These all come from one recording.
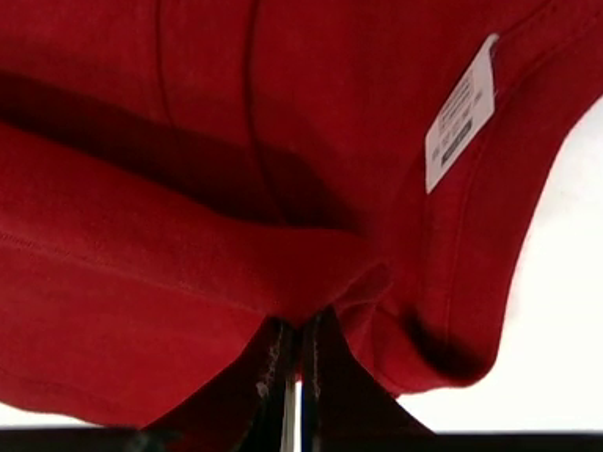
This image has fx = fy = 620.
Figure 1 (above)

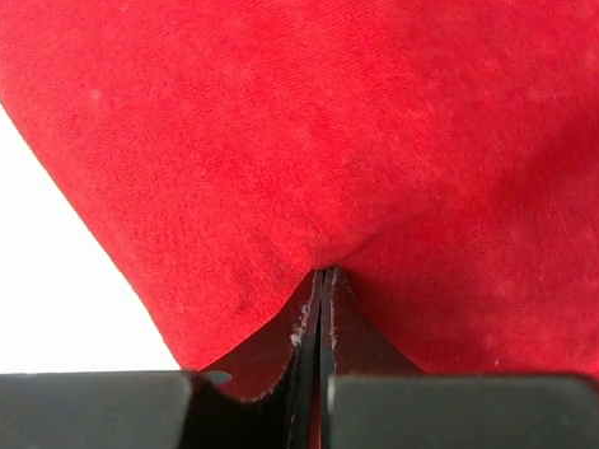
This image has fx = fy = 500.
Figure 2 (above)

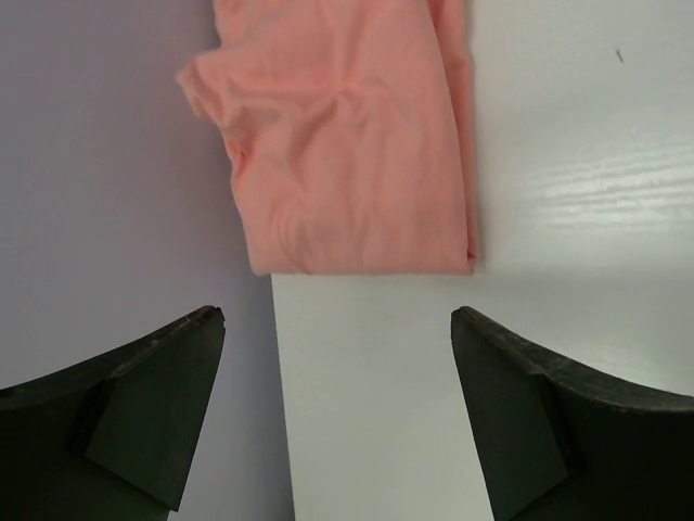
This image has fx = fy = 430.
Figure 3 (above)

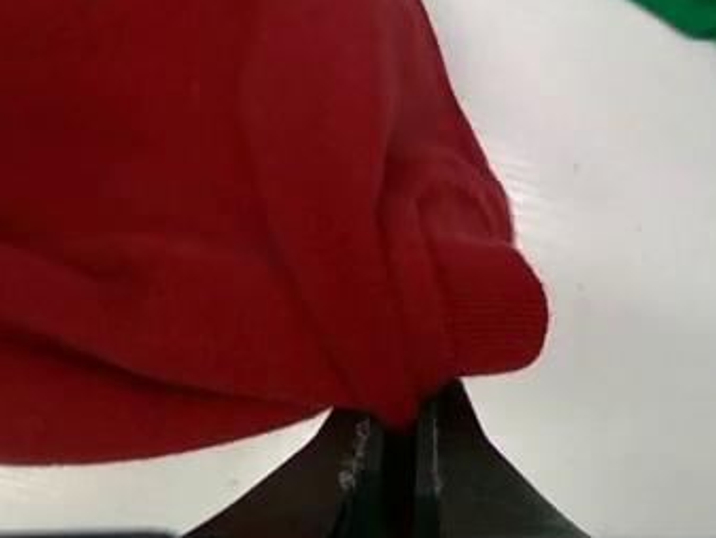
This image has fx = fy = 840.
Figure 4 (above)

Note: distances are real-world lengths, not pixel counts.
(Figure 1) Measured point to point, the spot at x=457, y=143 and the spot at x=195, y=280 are three inches apart.
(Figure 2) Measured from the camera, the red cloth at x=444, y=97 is five inches away.
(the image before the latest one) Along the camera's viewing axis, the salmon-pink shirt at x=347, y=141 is eleven inches out.
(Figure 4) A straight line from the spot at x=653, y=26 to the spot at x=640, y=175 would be three inches long.
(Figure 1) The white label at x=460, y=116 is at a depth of five inches.
